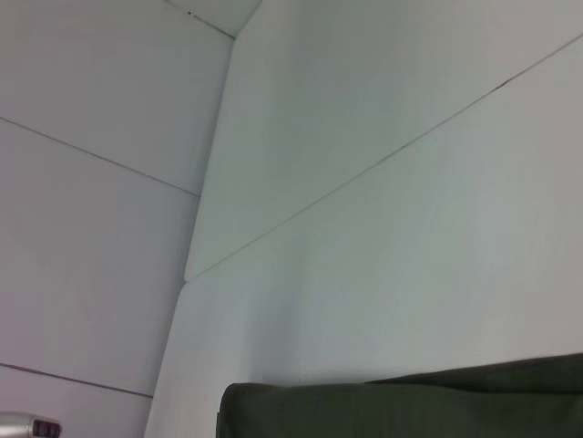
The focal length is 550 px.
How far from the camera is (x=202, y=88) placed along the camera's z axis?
119.6 cm

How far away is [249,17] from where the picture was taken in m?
1.23

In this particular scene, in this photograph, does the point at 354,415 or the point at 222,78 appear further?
the point at 222,78

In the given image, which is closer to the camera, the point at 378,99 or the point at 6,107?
the point at 378,99

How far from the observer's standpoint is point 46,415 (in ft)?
2.80

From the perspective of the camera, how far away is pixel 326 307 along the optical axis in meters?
0.55

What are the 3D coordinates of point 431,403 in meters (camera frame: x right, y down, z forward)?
(0.093, 0.127, 0.386)

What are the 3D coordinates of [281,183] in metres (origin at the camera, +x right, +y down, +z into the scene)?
(-0.023, -0.052, 0.761)

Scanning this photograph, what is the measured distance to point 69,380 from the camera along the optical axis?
0.89 meters

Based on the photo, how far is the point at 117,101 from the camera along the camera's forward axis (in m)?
1.08

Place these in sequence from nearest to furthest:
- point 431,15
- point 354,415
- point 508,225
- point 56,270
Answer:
point 508,225 → point 354,415 → point 431,15 → point 56,270

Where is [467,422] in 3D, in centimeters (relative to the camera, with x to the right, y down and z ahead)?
(10.8, 12.7, 35.4)

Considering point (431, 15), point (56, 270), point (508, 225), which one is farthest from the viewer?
point (56, 270)

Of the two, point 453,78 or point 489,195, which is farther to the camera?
point 453,78

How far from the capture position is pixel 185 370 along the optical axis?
837 millimetres

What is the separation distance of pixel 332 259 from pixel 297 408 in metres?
0.15

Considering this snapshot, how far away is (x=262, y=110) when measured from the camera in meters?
0.94

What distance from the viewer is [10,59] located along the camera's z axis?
0.99 meters

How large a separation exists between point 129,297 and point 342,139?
1.744ft

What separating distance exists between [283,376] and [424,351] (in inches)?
8.15

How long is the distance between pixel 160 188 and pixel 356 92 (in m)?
0.54

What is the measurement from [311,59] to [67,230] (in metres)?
0.51

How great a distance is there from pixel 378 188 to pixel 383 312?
0.434 ft
